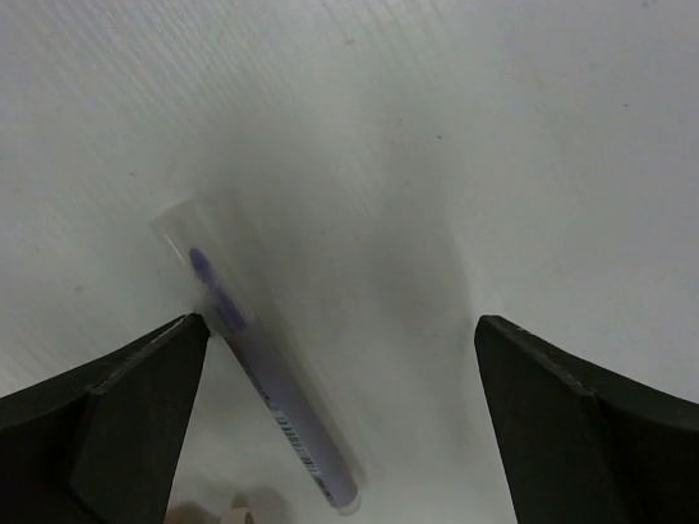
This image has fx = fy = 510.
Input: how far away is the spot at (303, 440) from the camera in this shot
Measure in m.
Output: Roughly 0.163m from the viewpoint.
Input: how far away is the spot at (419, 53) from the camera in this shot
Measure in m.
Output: Roughly 0.133m from the viewpoint.
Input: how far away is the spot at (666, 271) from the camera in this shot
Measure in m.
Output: Roughly 0.168m from the viewpoint.
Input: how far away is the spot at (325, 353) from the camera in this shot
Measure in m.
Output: Roughly 0.160m from the viewpoint.
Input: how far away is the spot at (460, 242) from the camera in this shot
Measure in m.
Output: Roughly 0.153m from the viewpoint.
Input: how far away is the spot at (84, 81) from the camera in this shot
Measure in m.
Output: Roughly 0.123m from the viewpoint.
